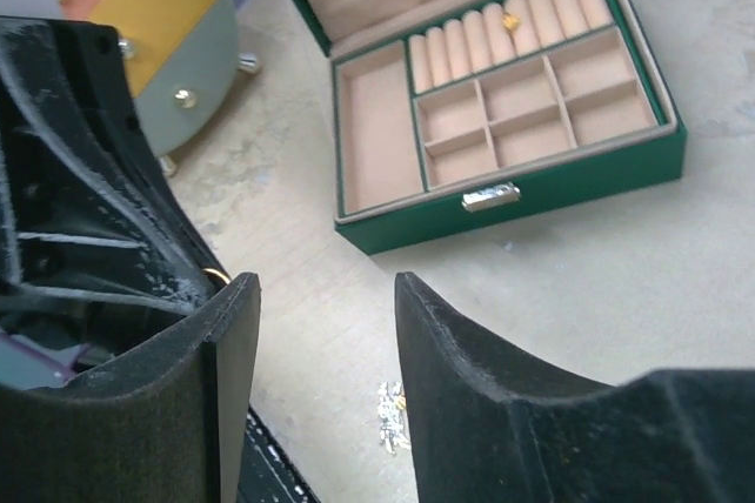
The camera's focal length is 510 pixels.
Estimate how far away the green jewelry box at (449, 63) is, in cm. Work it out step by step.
Physical size ≈ 22.4 cm
Endpoints: (334, 92), (636, 17)
Size in pixels = sqrt((636 - 334)^2 + (92 - 17)^2) = 311 px
Depth = focal length * physical size / size in pixels = 510 * 22.4 / 311 = 36.7 cm
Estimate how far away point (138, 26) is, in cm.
48.3
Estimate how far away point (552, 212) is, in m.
0.366
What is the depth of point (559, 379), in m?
0.071
